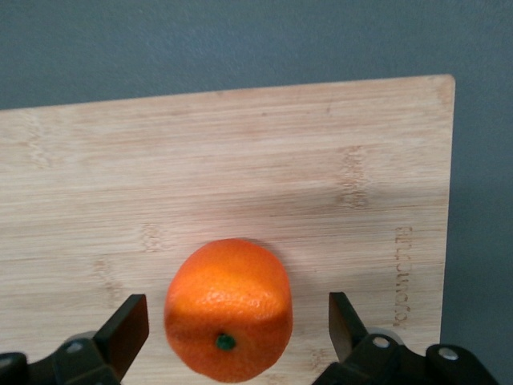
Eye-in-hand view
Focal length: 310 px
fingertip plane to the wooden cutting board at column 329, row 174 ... 2.1 cm.
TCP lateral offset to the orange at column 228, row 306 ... 0.3 cm left.
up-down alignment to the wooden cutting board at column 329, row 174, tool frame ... 7.3 cm up.
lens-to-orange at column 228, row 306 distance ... 14.0 cm.
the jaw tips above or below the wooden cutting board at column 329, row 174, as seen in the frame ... Below.
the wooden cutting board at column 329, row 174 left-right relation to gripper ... Right.
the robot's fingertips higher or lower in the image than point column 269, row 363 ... Higher.
